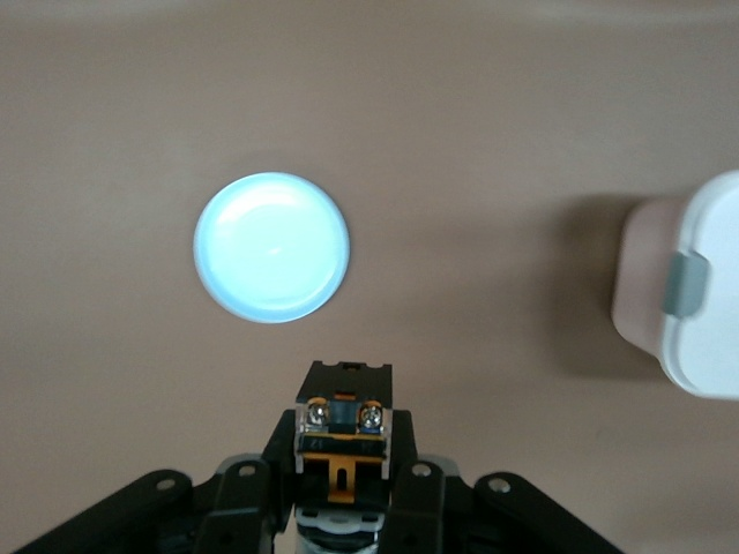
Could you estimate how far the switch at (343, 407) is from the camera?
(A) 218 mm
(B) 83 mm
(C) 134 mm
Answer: (C)
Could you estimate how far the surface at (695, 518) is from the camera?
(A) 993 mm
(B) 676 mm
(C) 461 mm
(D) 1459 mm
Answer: (B)
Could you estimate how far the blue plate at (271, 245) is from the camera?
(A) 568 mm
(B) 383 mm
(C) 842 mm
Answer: (A)
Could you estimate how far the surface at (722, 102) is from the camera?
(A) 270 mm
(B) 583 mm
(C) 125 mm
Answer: (B)
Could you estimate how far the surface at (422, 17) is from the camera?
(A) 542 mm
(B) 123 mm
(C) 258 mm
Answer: (A)
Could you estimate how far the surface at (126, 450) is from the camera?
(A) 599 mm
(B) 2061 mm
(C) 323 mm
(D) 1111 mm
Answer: (A)
